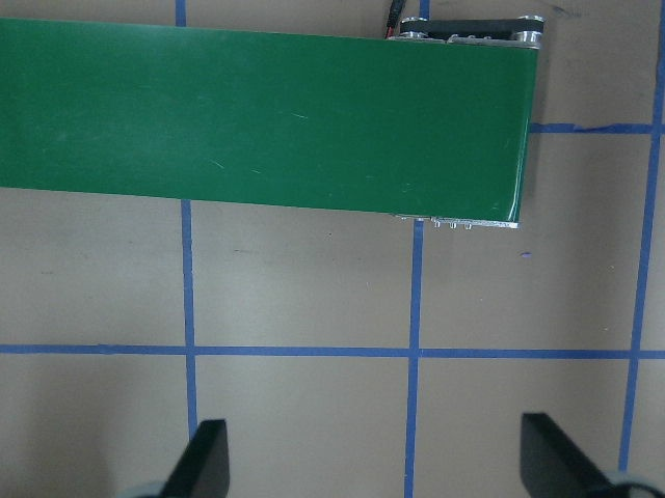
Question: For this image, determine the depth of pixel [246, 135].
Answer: 43.0 cm

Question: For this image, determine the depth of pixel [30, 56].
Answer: 42.4 cm

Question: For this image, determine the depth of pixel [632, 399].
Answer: 53.1 cm

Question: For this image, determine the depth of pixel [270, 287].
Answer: 51.9 cm

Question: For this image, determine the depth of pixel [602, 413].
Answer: 53.4 cm

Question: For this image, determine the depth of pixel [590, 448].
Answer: 54.0 cm

